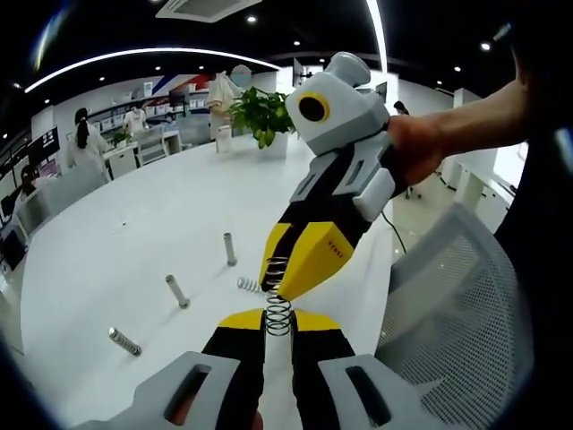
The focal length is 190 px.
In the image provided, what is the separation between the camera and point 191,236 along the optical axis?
1.155ft

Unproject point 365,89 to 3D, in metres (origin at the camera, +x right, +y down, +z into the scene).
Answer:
(0.068, -0.110, 0.116)

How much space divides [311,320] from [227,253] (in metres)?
0.22

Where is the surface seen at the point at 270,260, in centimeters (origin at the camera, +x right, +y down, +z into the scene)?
(-0.8, 2.4, 12.0)

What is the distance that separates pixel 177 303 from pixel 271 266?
19.9 cm

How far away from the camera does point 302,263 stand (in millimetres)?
98

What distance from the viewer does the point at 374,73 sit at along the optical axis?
11.567 ft

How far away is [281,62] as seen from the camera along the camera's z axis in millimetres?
4390

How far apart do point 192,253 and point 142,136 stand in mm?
2879

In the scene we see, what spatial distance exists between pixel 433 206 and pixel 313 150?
332.2 centimetres

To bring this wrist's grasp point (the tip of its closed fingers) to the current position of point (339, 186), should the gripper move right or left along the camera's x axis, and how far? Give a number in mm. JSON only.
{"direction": "right", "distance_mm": 34}

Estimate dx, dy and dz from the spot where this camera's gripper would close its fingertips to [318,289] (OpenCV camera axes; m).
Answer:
(0.048, 0.038, 0.145)

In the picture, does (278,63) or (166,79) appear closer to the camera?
(166,79)

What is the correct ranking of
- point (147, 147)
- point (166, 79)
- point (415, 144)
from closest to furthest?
point (415, 144) → point (147, 147) → point (166, 79)

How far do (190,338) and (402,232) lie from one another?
2.16 m

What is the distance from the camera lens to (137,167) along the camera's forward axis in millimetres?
2118

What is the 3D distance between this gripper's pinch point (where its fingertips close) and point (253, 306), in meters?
0.14

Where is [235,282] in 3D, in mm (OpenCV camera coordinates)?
(-69, 89, 267)

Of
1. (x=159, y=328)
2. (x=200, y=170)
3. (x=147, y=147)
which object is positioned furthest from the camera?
(x=147, y=147)

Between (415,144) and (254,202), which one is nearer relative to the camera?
(415,144)

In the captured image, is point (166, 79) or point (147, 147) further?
point (166, 79)

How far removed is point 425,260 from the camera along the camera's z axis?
238 millimetres

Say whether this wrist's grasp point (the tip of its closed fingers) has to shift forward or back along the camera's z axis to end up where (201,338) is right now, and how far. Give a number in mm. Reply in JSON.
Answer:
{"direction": "forward", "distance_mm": 72}

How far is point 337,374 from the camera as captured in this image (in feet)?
0.15

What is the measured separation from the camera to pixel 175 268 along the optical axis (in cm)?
27.9

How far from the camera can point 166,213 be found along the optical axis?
16.56 inches

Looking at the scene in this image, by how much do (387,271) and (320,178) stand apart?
0.24 m
